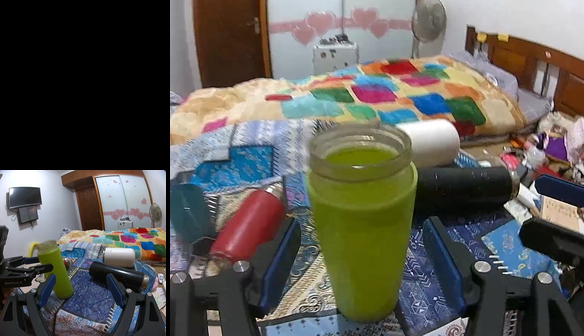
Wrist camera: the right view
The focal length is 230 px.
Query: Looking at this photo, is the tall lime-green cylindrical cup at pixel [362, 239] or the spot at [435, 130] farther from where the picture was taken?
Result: The spot at [435, 130]
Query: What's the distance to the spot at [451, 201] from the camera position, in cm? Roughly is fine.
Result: About 29 centimeters
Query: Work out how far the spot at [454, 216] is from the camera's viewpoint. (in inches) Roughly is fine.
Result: About 12 inches
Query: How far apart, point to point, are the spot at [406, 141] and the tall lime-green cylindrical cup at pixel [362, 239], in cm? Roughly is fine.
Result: About 6 centimeters
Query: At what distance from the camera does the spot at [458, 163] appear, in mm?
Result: About 425 millimeters
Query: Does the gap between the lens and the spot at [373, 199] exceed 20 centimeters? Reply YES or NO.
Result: NO
